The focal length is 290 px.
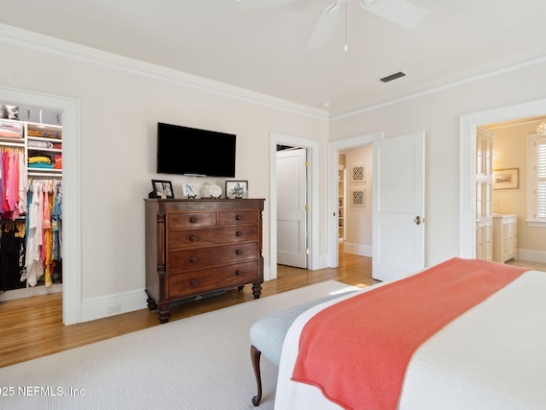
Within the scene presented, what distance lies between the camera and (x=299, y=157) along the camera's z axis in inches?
198

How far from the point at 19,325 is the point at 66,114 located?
6.63 feet

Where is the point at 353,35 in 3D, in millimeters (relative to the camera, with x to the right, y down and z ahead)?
(736, -1541, 2643)

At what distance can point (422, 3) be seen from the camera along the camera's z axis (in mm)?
2201

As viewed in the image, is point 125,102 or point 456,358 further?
point 125,102

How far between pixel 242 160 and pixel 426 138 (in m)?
2.44

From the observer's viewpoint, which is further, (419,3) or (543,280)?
(419,3)

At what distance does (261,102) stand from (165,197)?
195cm

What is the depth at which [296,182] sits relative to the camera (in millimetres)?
5076

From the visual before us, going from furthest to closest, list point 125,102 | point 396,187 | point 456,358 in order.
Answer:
point 396,187
point 125,102
point 456,358

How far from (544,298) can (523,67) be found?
8.70 ft

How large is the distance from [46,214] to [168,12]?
2.91 m

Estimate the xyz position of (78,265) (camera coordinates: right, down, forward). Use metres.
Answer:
(-1.87, 0.58, 2.93)

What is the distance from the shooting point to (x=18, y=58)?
2674 mm

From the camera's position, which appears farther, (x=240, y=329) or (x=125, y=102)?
(x=125, y=102)

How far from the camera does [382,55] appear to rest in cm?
300

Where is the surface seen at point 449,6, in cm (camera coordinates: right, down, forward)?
(137, -153, 221)

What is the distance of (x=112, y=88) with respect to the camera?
3.10 meters

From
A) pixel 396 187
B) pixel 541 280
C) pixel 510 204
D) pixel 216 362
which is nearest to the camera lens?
pixel 541 280

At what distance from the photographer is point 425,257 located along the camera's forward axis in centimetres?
371

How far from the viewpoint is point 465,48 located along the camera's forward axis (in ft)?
9.28

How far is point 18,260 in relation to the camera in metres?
3.66

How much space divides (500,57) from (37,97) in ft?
14.9
